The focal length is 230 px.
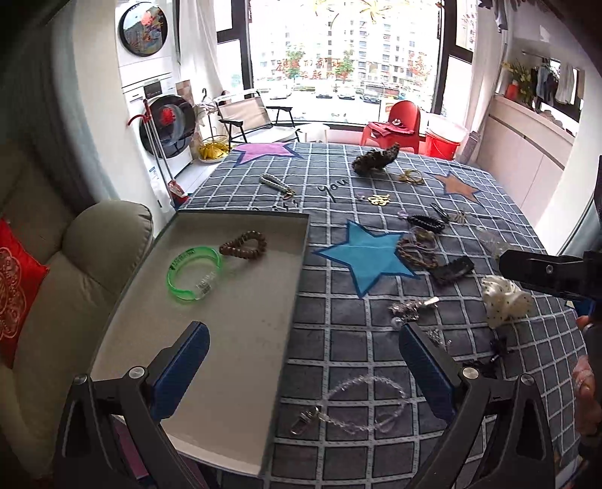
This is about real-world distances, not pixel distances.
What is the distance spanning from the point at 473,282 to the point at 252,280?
0.971 ft

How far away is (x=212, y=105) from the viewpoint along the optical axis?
1.439 metres

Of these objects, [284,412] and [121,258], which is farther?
[121,258]

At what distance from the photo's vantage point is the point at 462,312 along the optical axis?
22.9 centimetres

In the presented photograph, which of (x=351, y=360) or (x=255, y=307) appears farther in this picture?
(x=255, y=307)

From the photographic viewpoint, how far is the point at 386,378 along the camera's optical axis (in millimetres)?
190

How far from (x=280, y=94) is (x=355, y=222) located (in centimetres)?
204.3

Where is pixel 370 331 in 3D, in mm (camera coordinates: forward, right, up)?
(225, 70, -76)

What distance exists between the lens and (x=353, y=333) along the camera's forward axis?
0.224m

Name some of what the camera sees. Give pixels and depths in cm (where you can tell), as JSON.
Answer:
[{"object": "black bead bracelet", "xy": [427, 222]}, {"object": "braided brown bracelet", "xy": [417, 250]}, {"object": "pearl strand", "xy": [276, 184]}, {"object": "cream scrunchie", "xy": [506, 297]}, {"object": "brown spiral hair tie", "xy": [244, 244]}, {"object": "clasp", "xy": [357, 406], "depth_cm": 17.4}]

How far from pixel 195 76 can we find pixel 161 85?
0.438 m

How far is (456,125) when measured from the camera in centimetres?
141.9

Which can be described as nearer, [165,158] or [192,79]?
[165,158]

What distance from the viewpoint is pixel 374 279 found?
0.884 ft

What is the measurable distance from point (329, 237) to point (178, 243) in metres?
0.223

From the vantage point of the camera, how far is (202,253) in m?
0.289

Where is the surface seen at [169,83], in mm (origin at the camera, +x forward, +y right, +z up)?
(1182, -1030, 1339)

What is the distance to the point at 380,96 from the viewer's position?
1.657 metres
